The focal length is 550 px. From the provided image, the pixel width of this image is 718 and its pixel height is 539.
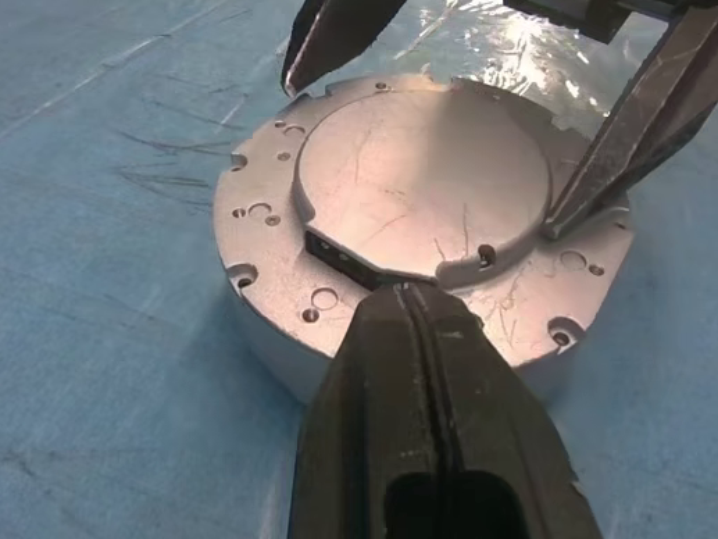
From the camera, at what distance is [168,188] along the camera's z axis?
180 millimetres

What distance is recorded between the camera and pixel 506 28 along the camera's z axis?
0.913ft

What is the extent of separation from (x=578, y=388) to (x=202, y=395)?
0.09m

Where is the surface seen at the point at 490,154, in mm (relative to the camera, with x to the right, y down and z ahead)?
(30, -26, 124)

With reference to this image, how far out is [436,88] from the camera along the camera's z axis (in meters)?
0.14

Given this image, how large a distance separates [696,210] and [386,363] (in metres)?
0.15

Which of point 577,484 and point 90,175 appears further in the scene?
point 90,175

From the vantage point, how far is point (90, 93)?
0.722 ft

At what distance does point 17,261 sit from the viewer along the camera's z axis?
6.10 inches

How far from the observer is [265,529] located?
10.9cm

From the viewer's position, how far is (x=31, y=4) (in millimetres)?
281

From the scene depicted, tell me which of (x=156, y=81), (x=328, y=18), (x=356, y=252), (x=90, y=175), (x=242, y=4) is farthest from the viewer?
(x=242, y=4)

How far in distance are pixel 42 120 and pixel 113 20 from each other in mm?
94

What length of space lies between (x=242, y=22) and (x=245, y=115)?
0.293ft

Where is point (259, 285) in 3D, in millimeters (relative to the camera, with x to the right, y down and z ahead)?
(-20, 3, 110)

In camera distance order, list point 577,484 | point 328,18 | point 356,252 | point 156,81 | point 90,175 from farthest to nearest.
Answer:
point 156,81, point 90,175, point 328,18, point 356,252, point 577,484

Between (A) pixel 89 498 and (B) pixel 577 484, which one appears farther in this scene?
(A) pixel 89 498

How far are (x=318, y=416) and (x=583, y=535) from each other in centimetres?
3.1

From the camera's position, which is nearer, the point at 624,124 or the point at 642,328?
the point at 624,124

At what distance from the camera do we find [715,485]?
0.384 ft

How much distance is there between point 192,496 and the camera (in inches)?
4.42

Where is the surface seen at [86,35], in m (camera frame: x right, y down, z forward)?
(-0.133, -0.114, 0.257)

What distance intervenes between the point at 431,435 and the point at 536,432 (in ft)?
0.04
